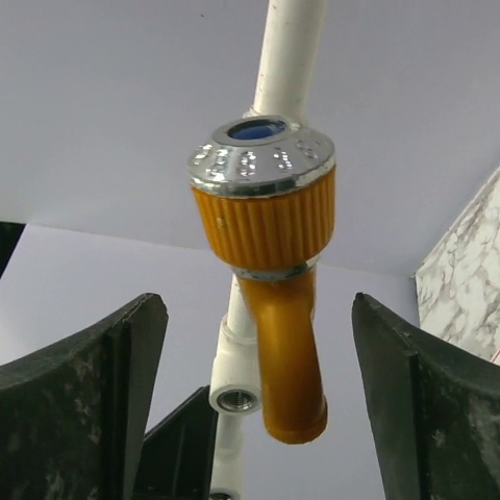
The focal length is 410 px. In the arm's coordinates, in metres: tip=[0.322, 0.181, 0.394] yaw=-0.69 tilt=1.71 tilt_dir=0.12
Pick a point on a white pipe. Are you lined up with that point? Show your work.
White pipe: at (294, 23)
Going straight down, the gripper lands: right of the image
Offset right in the image ~ 0.114 m, ignoring height (the point only appears left of the landing spot because of the viewpoint)
Offset up in the image ~ 0.032 m
Image right, in the arm's axes = (cos(yaw), sin(yaw)) = (cos(-0.69), sin(-0.69)) = (0.771, -0.637)
Image up, in the arm's axes = (-sin(yaw), cos(yaw)) = (0.637, 0.771)
Move = offset right * image right + offset up * image up = 0.114 * (0.771, -0.637) + 0.032 * (0.637, 0.771) = (0.108, -0.048) m
Target = tip + move = (0.322, 0.181) + (0.108, -0.048) = (0.430, 0.133) m
Distance to move = sqrt(0.108**2 + (-0.048)**2) = 0.118 m
Lined up (within 0.02 m)? 0.118 >= 0.02, so no
